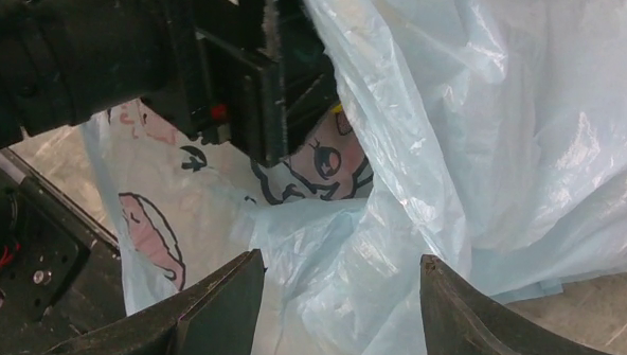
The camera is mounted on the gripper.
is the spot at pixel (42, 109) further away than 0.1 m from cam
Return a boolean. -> True
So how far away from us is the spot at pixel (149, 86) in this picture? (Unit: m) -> 0.196
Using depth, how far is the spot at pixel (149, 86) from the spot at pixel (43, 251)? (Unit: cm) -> 26.7
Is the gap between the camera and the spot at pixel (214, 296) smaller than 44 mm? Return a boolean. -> False
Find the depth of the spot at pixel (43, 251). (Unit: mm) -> 392
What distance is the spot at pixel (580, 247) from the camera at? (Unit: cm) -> 18.6
